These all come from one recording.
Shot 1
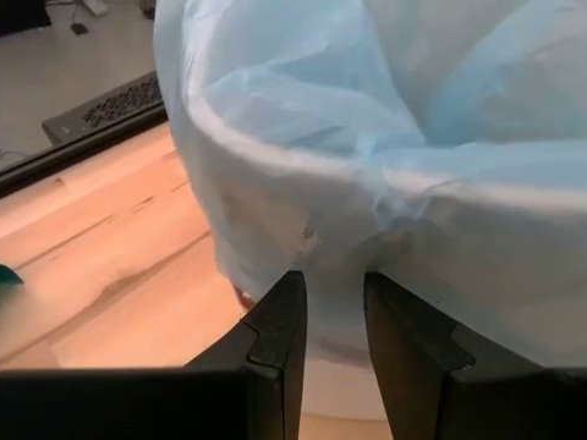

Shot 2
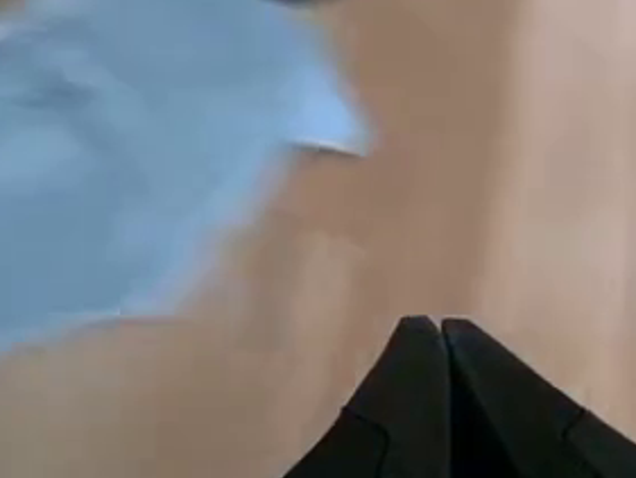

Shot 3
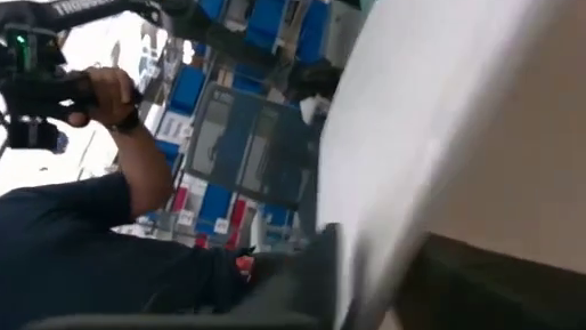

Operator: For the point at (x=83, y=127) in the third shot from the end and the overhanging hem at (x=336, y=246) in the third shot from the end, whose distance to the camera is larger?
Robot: The point at (x=83, y=127) in the third shot from the end.
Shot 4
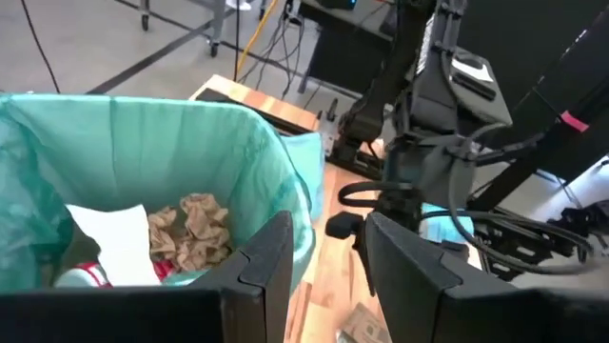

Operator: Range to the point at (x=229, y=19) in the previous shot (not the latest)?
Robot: Around 361.9 cm.
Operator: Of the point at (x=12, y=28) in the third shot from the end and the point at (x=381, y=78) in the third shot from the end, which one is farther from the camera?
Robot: The point at (x=381, y=78) in the third shot from the end.
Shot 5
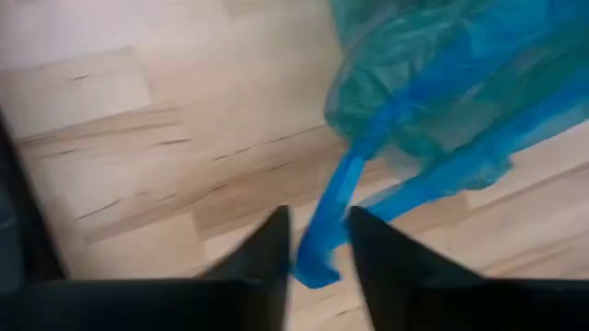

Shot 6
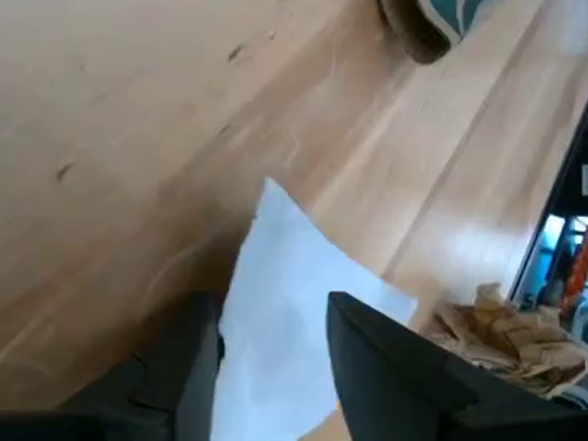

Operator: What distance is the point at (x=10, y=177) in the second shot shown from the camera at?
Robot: Around 12.5 cm.
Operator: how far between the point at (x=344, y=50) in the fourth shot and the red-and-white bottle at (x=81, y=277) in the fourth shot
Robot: Around 257.9 cm.
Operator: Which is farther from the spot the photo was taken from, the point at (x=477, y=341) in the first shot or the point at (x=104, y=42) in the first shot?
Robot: The point at (x=104, y=42) in the first shot.
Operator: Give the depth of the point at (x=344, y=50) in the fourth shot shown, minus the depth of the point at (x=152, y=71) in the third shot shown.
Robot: -85.6 cm.
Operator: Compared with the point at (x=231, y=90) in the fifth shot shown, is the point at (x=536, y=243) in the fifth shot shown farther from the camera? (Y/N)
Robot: Y.
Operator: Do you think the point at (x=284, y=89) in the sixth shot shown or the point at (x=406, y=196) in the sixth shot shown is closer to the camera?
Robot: The point at (x=284, y=89) in the sixth shot shown.
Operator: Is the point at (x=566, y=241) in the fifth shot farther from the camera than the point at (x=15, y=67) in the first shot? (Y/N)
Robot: N.
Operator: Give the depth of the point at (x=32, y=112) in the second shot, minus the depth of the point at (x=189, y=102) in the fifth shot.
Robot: -10.6 cm.
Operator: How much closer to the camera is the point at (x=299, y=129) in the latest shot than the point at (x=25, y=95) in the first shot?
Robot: 165.0 cm.
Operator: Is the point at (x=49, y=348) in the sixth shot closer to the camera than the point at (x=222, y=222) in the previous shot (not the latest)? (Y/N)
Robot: Y.
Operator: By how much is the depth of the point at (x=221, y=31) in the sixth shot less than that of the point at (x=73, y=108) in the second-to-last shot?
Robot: 11.2 cm.
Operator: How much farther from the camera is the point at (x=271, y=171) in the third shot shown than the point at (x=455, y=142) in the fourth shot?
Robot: 145.9 cm.
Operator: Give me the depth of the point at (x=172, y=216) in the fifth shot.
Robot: Around 23.5 cm.
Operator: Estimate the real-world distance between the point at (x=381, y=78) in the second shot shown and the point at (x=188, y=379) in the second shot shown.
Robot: Around 7.7 cm.
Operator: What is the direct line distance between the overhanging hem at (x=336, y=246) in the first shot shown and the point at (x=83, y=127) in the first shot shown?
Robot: Around 84.6 cm.
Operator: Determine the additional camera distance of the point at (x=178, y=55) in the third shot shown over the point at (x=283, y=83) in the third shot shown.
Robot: Around 273.2 cm.
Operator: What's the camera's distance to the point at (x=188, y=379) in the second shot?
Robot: Around 13.4 cm.
